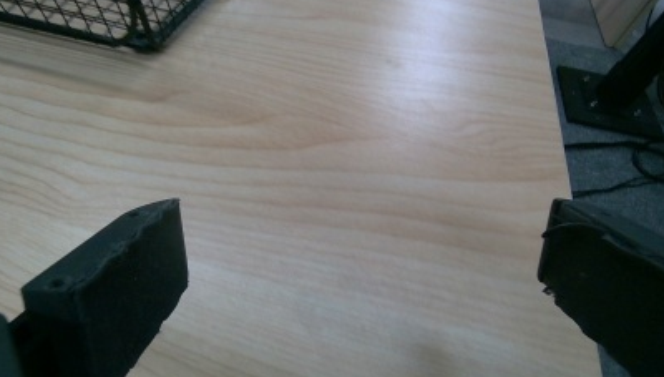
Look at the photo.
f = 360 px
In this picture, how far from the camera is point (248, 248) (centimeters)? 13.9 cm.
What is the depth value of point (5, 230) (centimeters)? 13.8 cm.
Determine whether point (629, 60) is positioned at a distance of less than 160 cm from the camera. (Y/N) Y.
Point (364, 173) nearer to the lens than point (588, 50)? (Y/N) Y.
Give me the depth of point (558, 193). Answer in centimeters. 16.2 cm.
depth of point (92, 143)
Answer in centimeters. 16.5 cm.
